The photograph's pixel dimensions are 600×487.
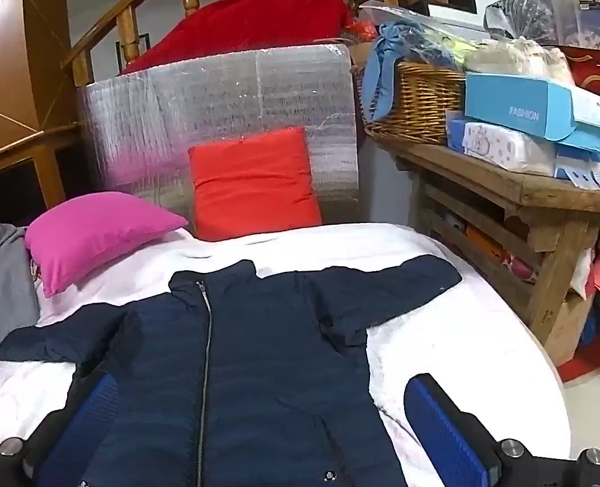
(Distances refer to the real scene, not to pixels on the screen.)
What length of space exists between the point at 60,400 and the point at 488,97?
1.041 metres

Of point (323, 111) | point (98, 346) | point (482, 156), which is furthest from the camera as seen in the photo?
point (323, 111)

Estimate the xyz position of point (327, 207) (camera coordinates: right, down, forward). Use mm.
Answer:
(107, -139, 1317)

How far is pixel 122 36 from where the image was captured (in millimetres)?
1011

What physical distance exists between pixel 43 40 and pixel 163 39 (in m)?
0.472

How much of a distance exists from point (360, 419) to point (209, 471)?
0.195 m

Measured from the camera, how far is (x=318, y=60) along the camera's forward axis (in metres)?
1.079

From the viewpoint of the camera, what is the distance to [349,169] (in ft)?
4.147

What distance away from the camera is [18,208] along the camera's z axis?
0.946 meters

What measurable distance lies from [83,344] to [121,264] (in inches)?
14.00

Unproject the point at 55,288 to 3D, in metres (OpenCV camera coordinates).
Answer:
(-0.556, 0.095, 0.639)

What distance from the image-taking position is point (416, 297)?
62.7cm

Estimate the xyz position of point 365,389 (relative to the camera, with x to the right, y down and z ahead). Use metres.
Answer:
(0.093, 0.194, 0.429)

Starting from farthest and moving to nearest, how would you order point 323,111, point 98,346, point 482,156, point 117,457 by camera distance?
point 323,111 → point 482,156 → point 98,346 → point 117,457

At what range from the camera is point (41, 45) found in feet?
2.714

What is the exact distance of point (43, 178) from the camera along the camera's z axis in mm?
928

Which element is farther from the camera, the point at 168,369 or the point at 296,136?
the point at 296,136

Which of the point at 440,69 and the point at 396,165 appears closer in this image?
the point at 440,69

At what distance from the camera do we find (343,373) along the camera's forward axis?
0.464m

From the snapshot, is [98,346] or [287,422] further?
[98,346]

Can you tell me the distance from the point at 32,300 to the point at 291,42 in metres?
1.152

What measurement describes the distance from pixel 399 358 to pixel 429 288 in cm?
19.3

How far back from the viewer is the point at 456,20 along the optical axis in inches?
43.48
